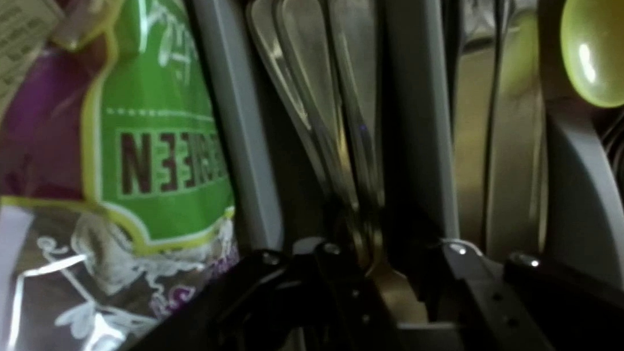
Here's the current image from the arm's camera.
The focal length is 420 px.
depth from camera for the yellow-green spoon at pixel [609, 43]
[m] Measured from the camera, the yellow-green spoon at pixel [609, 43] is 0.150 m away.
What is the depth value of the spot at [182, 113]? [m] From the lens, the spot at [182, 113] is about 0.097 m away.
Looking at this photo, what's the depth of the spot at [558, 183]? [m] Looking through the camera, the spot at [558, 183] is about 0.180 m away.
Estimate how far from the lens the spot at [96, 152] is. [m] The spot at [96, 152] lies at roughly 0.085 m from the camera.
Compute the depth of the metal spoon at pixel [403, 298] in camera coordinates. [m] The camera is separated from the metal spoon at pixel [403, 298] by 0.169 m.
